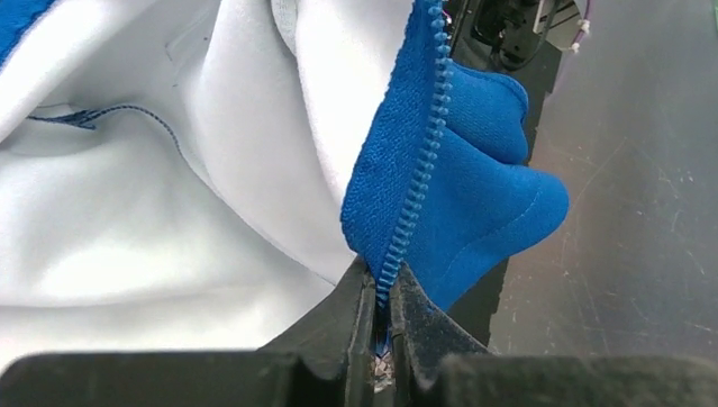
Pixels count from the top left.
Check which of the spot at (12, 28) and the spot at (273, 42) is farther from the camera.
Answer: The spot at (12, 28)
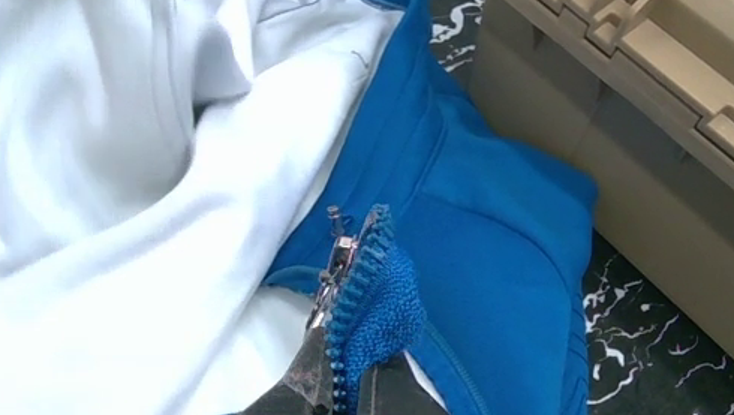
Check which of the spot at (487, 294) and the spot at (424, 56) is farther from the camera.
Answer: The spot at (424, 56)
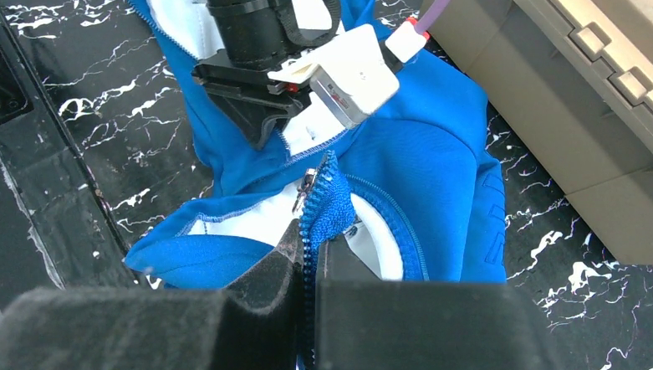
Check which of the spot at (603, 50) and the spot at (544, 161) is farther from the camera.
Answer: The spot at (544, 161)
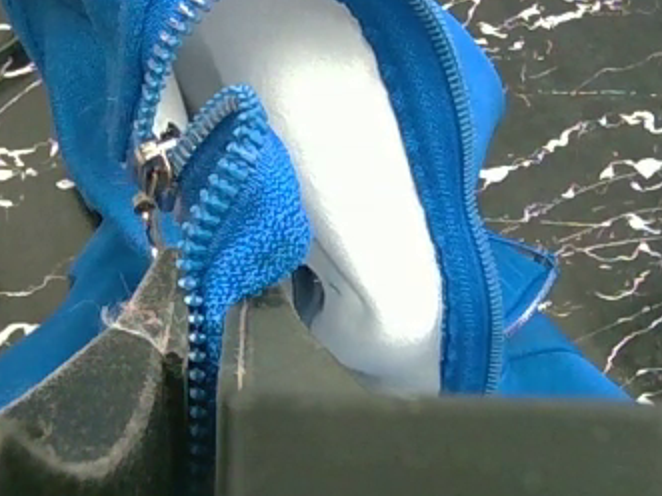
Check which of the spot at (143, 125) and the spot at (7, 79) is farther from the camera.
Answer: The spot at (7, 79)
